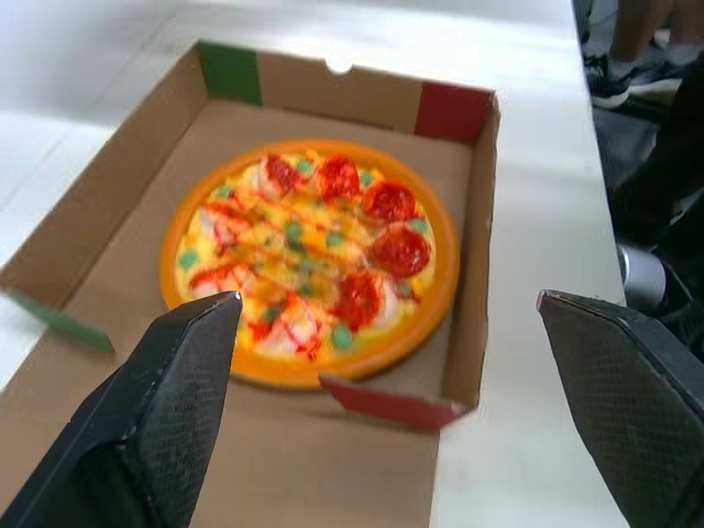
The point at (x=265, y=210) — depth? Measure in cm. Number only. 26.2
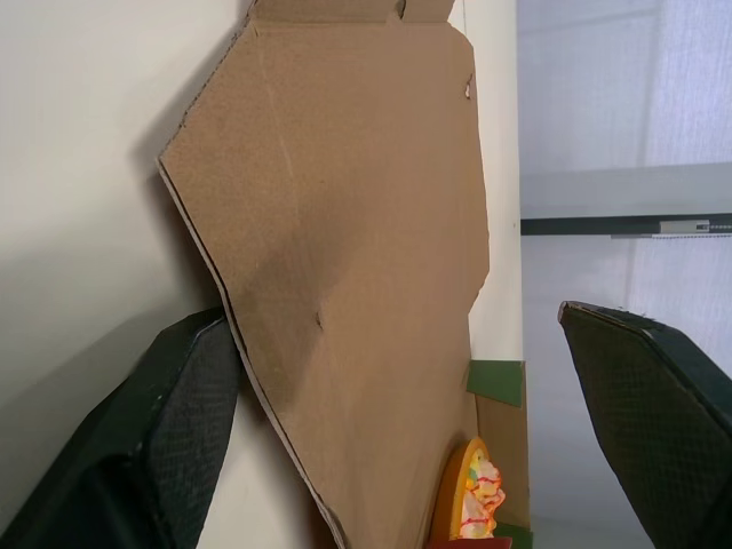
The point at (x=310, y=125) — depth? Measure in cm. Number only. 11.6
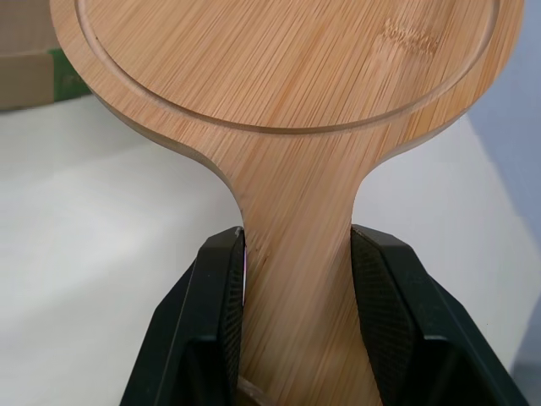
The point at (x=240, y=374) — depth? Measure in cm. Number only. 8.1
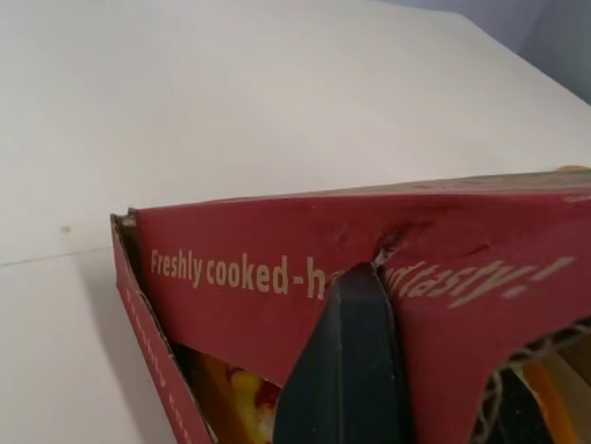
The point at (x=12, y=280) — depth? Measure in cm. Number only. 22.4
